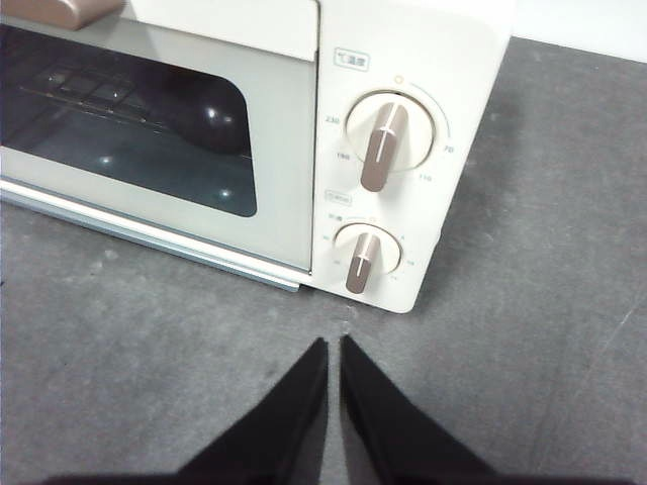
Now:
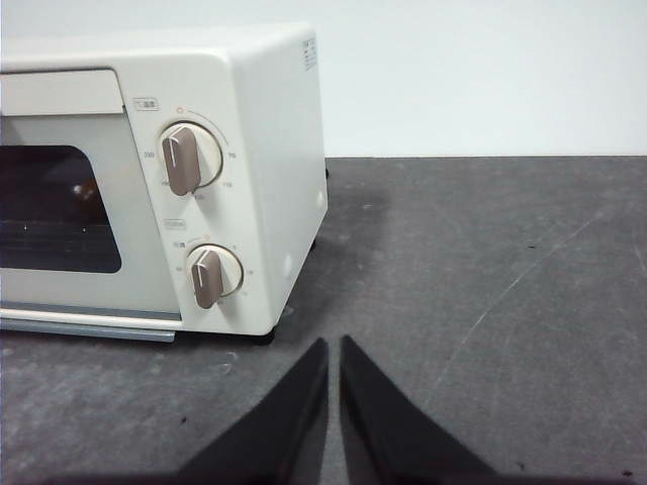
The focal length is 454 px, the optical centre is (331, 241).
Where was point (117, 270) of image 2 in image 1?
[250, 215]
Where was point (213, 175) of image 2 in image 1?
[412, 163]
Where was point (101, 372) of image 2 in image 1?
[216, 304]
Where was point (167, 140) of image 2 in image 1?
[380, 132]
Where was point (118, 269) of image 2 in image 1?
[252, 215]
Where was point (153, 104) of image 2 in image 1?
[362, 62]
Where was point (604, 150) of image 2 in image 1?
out of view
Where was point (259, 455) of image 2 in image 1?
on the gripper
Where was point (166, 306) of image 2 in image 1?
[296, 258]
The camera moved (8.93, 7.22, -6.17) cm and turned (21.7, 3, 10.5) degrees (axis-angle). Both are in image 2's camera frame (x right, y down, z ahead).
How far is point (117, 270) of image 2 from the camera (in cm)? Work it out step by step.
Same point in image 1: (250, 215)
Lens distortion: small
Corrected for the turn = (250, 215) rotated by (-21.7, -3, -10.5) degrees = (232, 411)
Parallax in y = 411 - 270 = 141 px
Pixels from centre = 411 - 241 = 170 px
Depth = (focal length * move down - pixels from centre * move ahead) / parallax = (454 * 7.22 - 170 * (-6.17)) / 141 = (3277.88 - (-1048.9)) / 141 = 4326.78 / 141 = 30.7 cm
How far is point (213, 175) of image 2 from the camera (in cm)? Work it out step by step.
Same point in image 1: (412, 163)
Lens distortion: small
Corrected for the turn = (412, 163) rotated by (-21.7, -3, -10.5) degrees = (388, 325)
Parallax in x = 388 - 213 = 175 px
Pixels from centre = 388 - 331 = 57 px
Depth = (focal length * move right - pixels from centre * move ahead) / parallax = (454 * 8.93 - 57 * (-6.17)) / 175 = (4054.22 - (-351.69)) / 175 = 4405.91 / 175 = 25.2 cm
